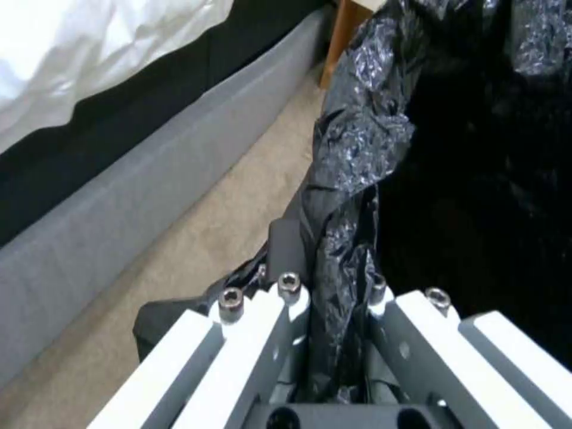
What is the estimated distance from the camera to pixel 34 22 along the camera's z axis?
0.724 feet

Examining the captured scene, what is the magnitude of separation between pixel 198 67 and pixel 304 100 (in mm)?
607

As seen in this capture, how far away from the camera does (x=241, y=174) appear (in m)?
0.79

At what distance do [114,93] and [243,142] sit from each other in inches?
16.74

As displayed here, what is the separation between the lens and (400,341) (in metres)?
0.08

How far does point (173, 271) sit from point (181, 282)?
2.5 cm

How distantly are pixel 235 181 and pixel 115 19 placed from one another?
19.28 inches

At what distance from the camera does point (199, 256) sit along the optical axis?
2.023ft

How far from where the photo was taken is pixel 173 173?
1.839 ft

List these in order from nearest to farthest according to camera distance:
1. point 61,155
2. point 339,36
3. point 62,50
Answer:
point 62,50
point 61,155
point 339,36

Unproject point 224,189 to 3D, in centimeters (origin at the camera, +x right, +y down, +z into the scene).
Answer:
(-15.9, -4.6, 74.4)

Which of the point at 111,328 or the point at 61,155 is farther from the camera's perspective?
the point at 111,328

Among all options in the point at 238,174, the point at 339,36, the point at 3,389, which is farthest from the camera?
the point at 339,36

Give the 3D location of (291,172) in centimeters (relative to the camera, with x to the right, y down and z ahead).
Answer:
(1.3, -9.0, 84.9)

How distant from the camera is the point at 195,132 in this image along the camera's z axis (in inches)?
22.67

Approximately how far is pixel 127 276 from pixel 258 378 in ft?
1.85

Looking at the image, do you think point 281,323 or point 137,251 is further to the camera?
point 137,251

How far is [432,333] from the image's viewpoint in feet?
0.24

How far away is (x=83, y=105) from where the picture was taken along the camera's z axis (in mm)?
358

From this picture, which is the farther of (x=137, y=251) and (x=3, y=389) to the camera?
(x=137, y=251)

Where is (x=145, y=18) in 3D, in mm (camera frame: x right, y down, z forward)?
(-161, -167, 328)

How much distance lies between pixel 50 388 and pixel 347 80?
1.755ft

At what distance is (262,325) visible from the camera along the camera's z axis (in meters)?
0.08
